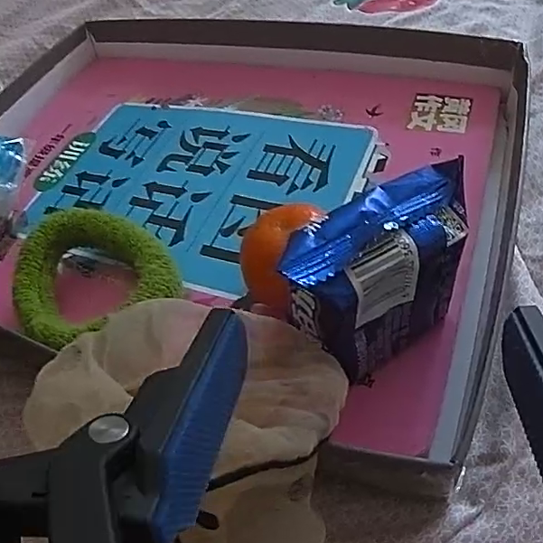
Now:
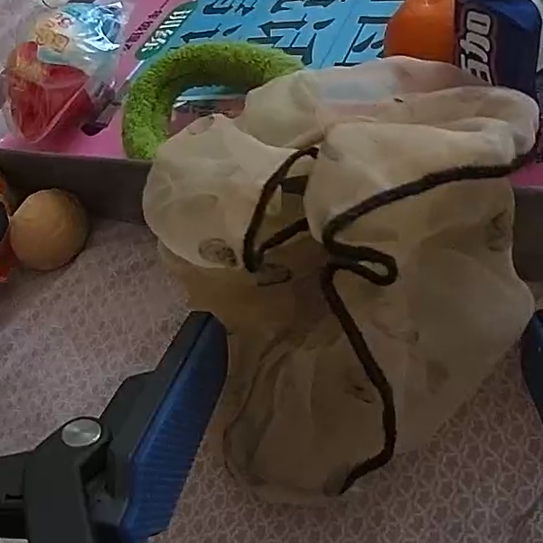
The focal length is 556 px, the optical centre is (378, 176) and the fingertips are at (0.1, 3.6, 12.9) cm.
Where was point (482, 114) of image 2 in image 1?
[285, 396]
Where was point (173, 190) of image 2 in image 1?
[47, 400]
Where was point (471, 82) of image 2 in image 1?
[288, 349]
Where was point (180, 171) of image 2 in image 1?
[52, 387]
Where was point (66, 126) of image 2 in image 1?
out of view
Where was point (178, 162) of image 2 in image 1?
[51, 380]
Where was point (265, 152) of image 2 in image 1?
[117, 389]
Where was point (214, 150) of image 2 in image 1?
[80, 373]
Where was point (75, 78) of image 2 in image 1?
out of view
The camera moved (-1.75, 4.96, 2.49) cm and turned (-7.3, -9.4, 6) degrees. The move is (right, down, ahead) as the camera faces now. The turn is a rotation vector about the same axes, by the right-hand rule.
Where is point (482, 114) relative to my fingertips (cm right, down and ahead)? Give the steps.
Match in image 1: (285, 396)
Lens distortion: too large to triangulate
Depth by eye: about 10.9 cm
Right of the camera = (x - centre x) * depth / focal length = (482 - 378) * 10.9 / 556 = 2.0 cm
Down from the camera = (y - centre y) * depth / focal length = (114 - 176) * 10.9 / 556 = -1.2 cm
Offset = (right, down, depth) - fingertips = (2.0, -1.2, 10.9) - (0.1, 3.6, 12.9) = (1.9, -4.8, -2.0) cm
Between the fingers? no
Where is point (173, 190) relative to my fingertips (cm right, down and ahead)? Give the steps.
Match in image 1: (47, 400)
Lens distortion: too large to triangulate
Depth by eye: about 11.1 cm
Right of the camera: about -4.3 cm
Down from the camera: about 0.3 cm
Offset = (right, down, depth) - fingertips = (-4.3, 0.3, 11.1) - (0.1, 3.6, 12.9) = (-4.4, -3.3, -1.8) cm
Between the fingers? no
